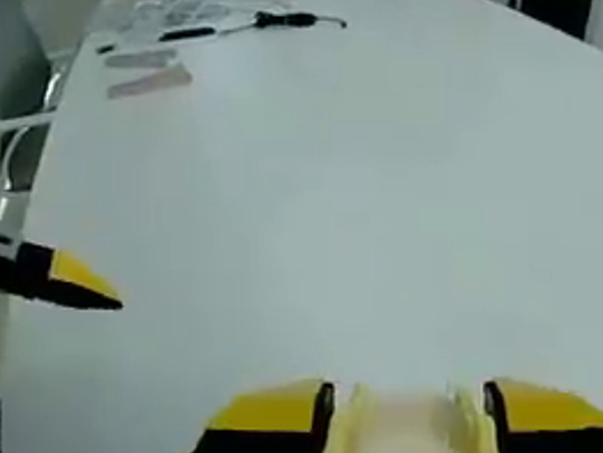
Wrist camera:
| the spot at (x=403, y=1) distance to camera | 126.2 cm |
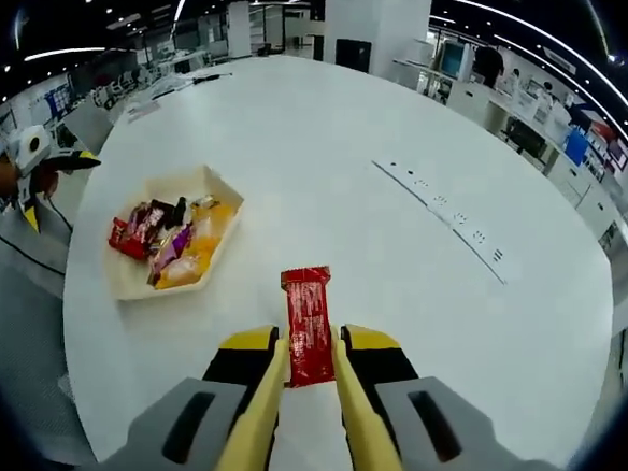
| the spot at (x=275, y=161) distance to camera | 36.1 cm |
